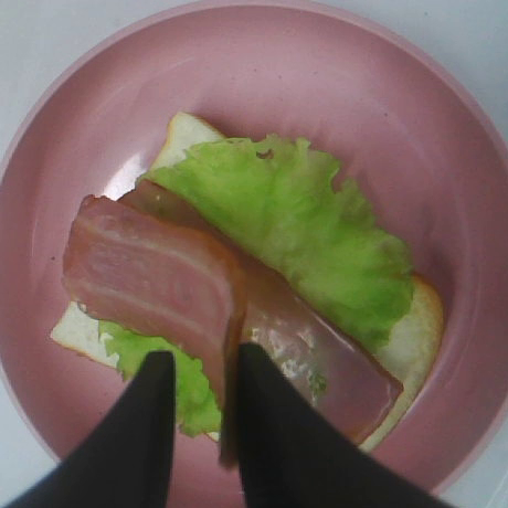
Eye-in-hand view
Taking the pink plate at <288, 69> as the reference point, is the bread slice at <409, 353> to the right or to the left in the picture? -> right
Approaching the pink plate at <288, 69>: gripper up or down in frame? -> up
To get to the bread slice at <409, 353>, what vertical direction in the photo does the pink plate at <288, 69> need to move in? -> down
